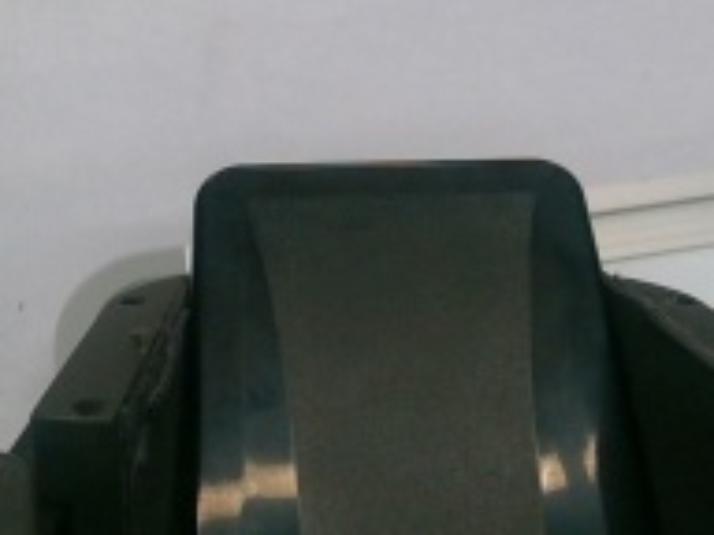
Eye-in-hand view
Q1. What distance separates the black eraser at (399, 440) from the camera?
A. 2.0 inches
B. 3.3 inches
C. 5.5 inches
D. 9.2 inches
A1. B.

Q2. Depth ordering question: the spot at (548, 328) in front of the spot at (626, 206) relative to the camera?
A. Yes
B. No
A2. A.

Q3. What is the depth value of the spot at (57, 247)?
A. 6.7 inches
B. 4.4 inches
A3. A.

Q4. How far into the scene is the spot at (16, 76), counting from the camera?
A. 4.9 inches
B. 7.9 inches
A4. B.

